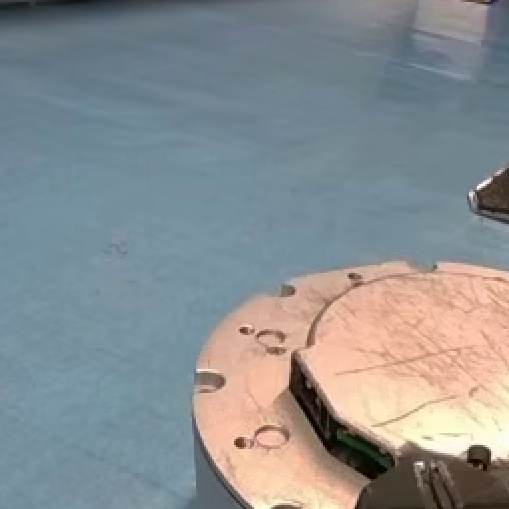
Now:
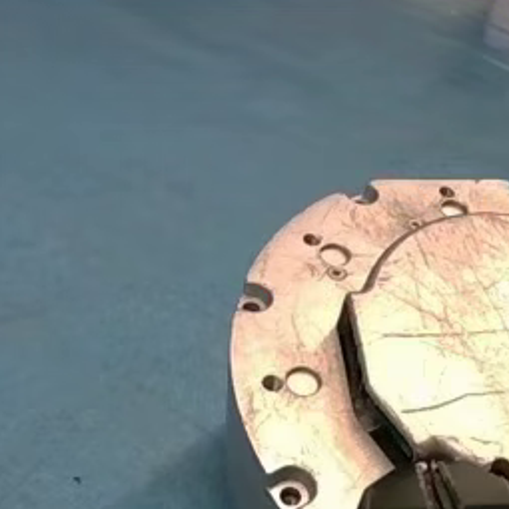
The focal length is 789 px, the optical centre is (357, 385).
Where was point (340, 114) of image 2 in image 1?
[268, 147]
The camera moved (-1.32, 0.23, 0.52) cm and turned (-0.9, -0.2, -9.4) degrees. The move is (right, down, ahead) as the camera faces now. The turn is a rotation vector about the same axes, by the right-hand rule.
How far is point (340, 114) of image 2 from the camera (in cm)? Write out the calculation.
Match in image 1: (268, 147)
Lens distortion: small
With the camera's turn undone = (268, 147) rotated by (0.9, 0.2, 9.4) degrees = (312, 122)
Disparity in x = 312 - 340 = -28 px
Pixels from centre = 312 - 357 = -45 px
Depth = (focal length * move right - pixels from centre * move ahead) / disparity = (789 * (-1.32) - (-45) * 0.52) / (-28) = (-1041.48 - (-23.4)) / (-28) = -1018.08 / (-28) = 36.4 cm
